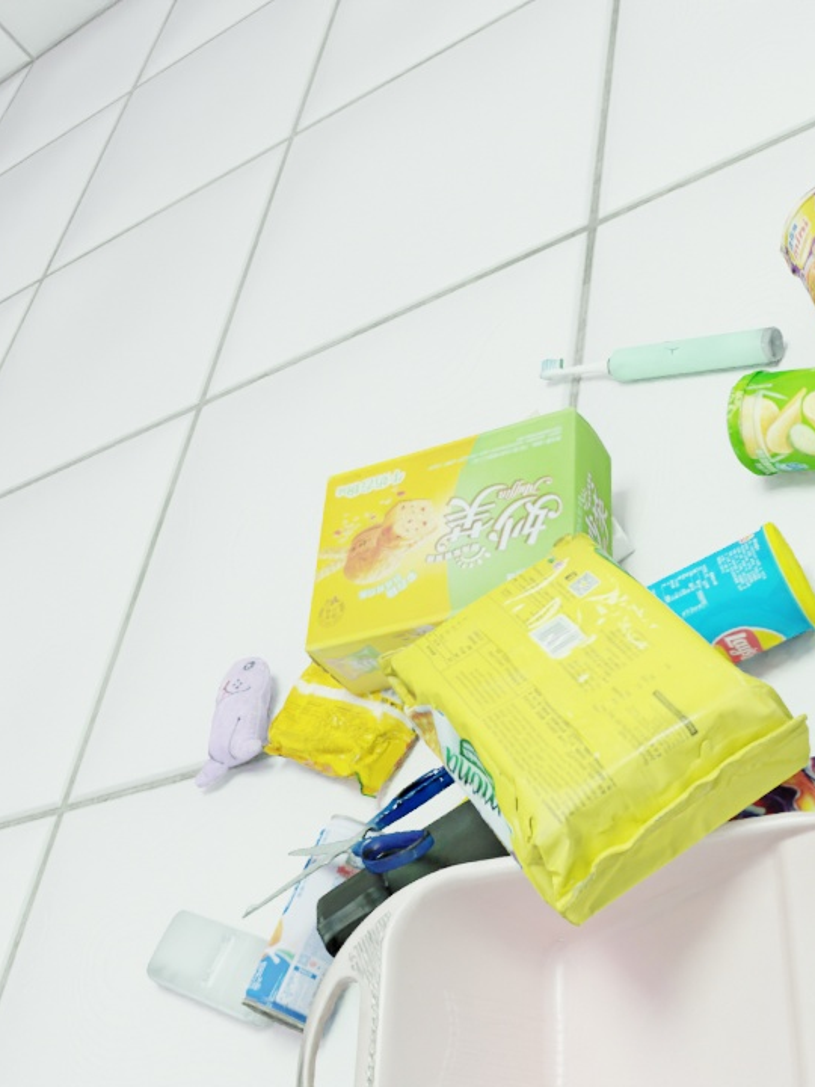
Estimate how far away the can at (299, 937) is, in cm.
90.8
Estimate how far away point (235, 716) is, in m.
1.091
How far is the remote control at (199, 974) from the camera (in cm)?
96.5
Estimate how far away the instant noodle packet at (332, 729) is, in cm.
102.4
